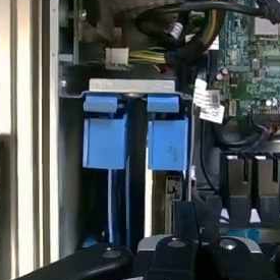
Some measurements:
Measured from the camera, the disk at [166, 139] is 211mm away.
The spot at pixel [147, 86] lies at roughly 207mm from the camera.
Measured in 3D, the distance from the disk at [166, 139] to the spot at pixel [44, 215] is 207mm.
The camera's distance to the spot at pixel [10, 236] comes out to 383mm.
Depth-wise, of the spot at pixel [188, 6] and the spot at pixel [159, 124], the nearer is the spot at pixel [159, 124].
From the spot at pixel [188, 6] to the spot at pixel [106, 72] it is 67mm.
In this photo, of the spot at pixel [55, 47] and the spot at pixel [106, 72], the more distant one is the spot at pixel [106, 72].
